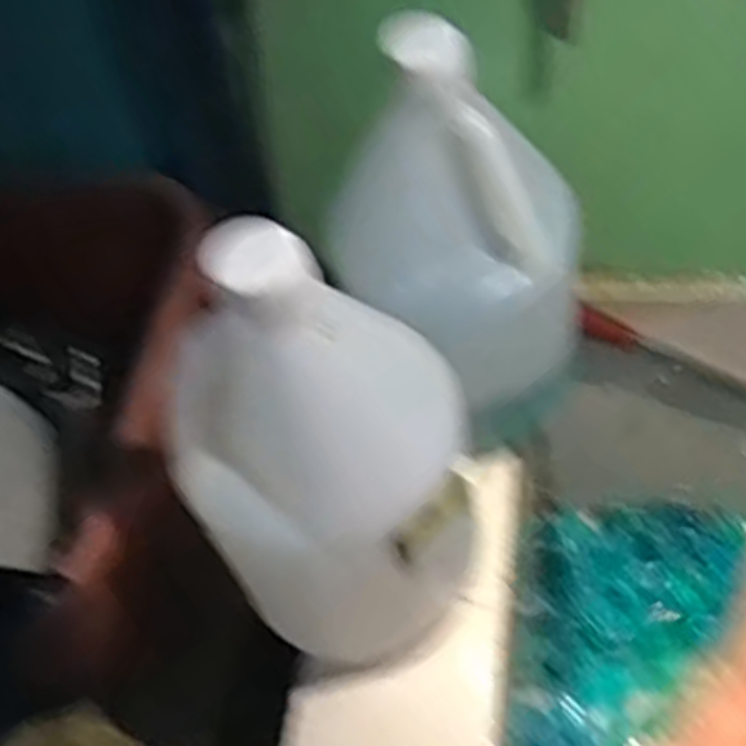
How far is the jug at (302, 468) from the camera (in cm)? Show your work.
Endpoints: (296, 235), (299, 650)
True span ≈ 22.1 cm
Apparent span = sqrt((299 - 296)^2 + (650 - 235)^2) = 415 px
Focal length ≈ 990 px
Depth = focal length * true span / apparent span = 990 * 22.1 / 415 = 52.7 cm
